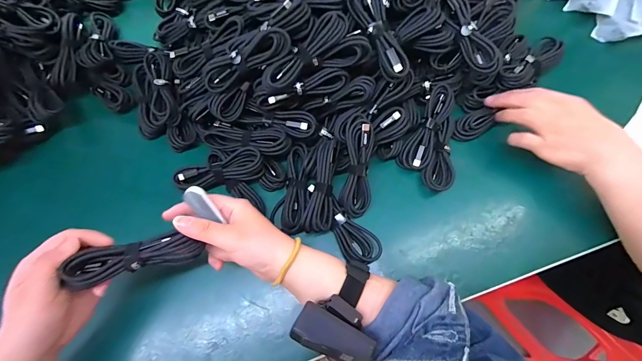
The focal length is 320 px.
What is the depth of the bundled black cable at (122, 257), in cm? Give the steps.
Edge pixels: (59, 282), (205, 244)
Real size: about 13.4 cm
Size in pixels = sqrt((205 - 59)^2 + (282 - 244)^2) = 151 px
Depth = focal length * real size / size in pixels = 320 * 13.4 / 151 = 28.4 cm
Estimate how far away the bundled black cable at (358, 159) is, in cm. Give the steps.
Edge pixels: (360, 113), (353, 218)
Real size: about 12.7 cm
Size in pixels = sqrt((360 - 353)^2 + (218 - 113)^2) = 105 px
Depth = focal length * real size / size in pixels = 320 * 12.7 / 105 = 38.7 cm
